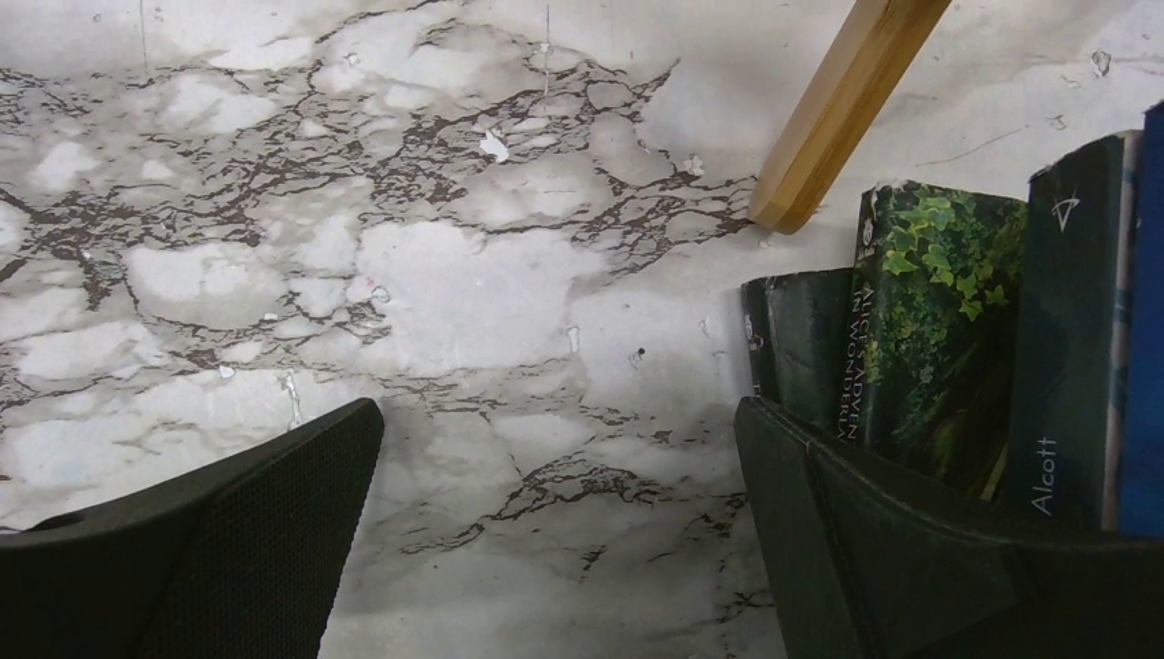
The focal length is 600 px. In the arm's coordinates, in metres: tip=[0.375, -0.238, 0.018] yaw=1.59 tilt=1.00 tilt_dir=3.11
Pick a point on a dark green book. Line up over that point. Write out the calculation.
Dark green book: pixel (923, 415)
Spot straight below the gripper: (556, 411)
Gap right in the picture ≈ 0.078 m
Gap up in the picture ≈ -0.001 m
Picture right, in the arm's axes = (cos(yaw), sin(yaw)) = (cos(1.59), sin(1.59)) = (-0.019, 1.000)
Picture up, in the arm's axes = (-sin(yaw), cos(yaw)) = (-1.000, -0.019)
Move = gap right × picture right + gap up × picture up = 0.078 × (-0.019, 1.000) + (-0.001) × (-1.000, -0.019) = (0.000, 0.078) m
New position = tip + move = (0.375, -0.238) + (0.000, 0.078) = (0.375, -0.160) m
Distance to move = √(0.000² + 0.078²) = 0.078 m
Lined up already (within 0.02 m)? 0.078 ≥ 0.02, so no
